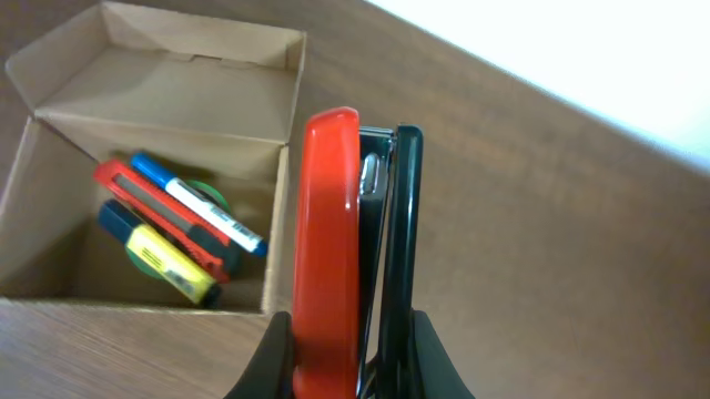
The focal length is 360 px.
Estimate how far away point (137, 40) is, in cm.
34.3
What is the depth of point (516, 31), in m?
0.43
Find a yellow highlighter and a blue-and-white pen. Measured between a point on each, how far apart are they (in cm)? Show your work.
Yellow highlighter: pixel (144, 242), depth ≈ 28.7 cm
Blue-and-white pen: pixel (159, 175), depth ≈ 31.0 cm
Offset in the image plane ≈ 5.5 cm
Depth offset = 31.0 − 28.7 = 2.3 cm
Total distance = √(offset in the image plane² + depth offset²) = √(5.5² + 2.3²) = 6.0 cm
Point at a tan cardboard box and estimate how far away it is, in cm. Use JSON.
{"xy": [163, 82], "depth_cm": 32.3}
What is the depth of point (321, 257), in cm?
7.7
